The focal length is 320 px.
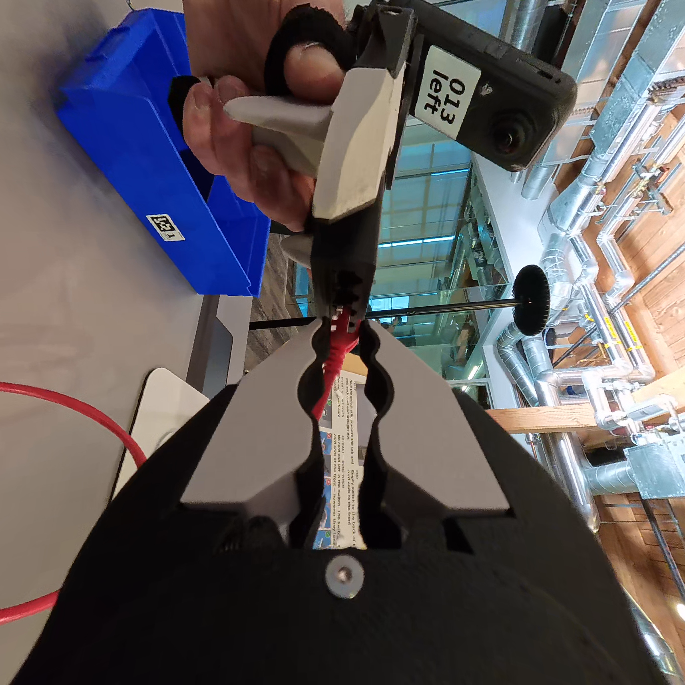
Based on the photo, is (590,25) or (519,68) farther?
(590,25)

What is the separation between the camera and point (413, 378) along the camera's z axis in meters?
0.097

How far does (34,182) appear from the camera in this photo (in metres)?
0.289

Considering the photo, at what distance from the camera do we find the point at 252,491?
6.4 centimetres

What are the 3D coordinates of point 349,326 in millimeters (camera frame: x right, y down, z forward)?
(3, -6, 142)

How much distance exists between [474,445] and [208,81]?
21.6 cm

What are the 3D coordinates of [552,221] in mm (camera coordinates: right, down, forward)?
(2062, -1171, 3218)

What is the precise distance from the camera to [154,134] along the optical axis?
1.055ft

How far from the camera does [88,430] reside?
313 mm

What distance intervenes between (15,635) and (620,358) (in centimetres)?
326.8

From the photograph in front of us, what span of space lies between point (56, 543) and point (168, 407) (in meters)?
0.181

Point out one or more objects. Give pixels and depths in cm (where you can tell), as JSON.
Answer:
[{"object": "red cord", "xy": [44, 394]}, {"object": "blue bin", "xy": [146, 145], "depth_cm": 33.2}]

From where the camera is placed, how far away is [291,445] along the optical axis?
7.5cm

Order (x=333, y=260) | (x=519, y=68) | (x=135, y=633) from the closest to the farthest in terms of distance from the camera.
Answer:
1. (x=135, y=633)
2. (x=333, y=260)
3. (x=519, y=68)

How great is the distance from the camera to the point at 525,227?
11.678 feet

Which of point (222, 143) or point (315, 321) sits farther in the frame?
point (222, 143)

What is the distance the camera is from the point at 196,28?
0.167 metres

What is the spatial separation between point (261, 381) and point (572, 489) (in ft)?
10.910
